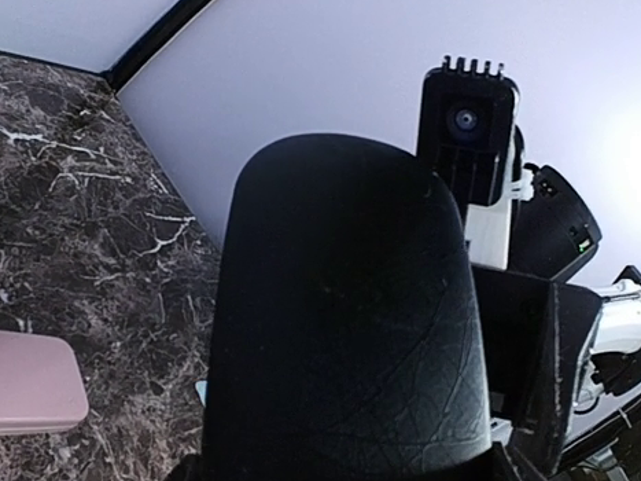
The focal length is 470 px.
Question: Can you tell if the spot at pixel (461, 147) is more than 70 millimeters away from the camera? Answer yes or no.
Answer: Yes

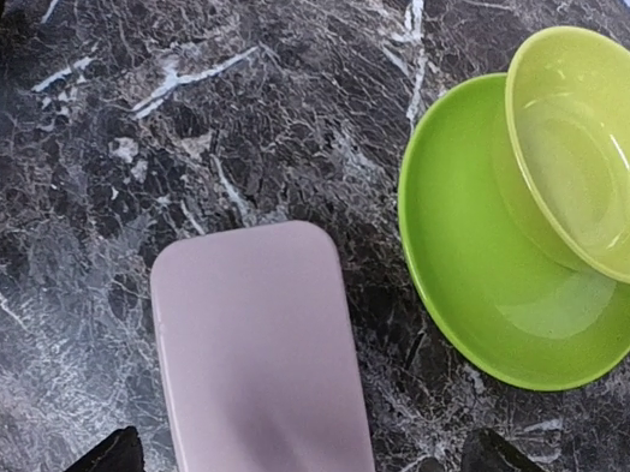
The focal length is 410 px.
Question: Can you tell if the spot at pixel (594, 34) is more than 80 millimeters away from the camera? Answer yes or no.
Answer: Yes

